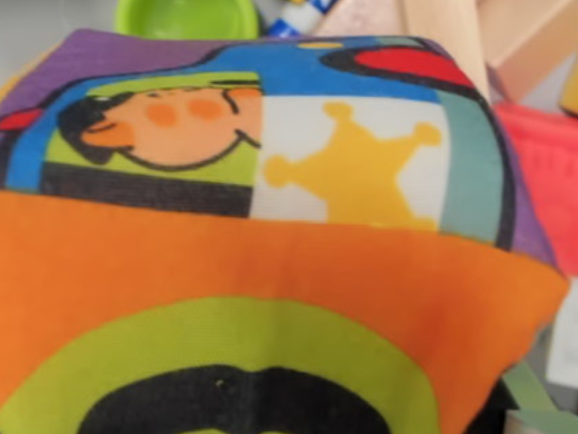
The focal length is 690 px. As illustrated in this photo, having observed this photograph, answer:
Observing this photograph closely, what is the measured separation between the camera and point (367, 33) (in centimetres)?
28.4

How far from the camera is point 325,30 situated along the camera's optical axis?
285 mm

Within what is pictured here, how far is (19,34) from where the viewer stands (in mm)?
256

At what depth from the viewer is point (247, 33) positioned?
0.273m

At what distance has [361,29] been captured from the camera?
0.283 metres

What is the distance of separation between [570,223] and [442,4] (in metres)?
0.098

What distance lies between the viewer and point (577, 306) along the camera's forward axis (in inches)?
11.84

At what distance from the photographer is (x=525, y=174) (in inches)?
10.79

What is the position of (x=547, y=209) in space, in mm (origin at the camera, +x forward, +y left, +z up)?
(275, -101, 3)

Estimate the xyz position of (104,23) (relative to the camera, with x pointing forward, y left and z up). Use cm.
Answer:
(28.5, 7.7, 8.1)

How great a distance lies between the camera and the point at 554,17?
28.2 cm

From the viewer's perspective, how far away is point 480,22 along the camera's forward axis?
0.292 meters

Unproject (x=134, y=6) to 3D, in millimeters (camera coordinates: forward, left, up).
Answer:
(266, 61, 82)
